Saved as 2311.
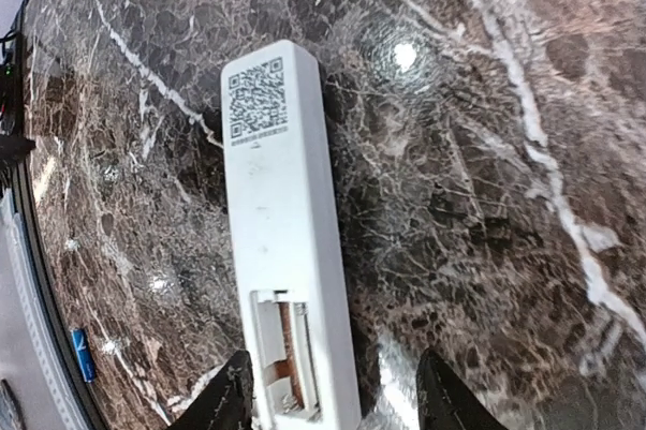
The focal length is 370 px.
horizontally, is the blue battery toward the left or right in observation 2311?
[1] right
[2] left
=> [2] left
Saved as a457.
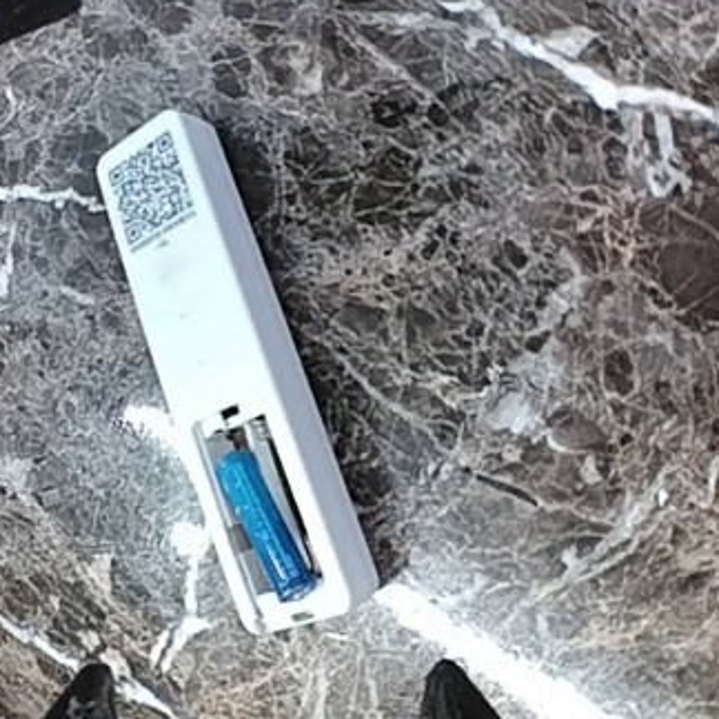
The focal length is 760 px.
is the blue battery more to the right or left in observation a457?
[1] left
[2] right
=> [1] left
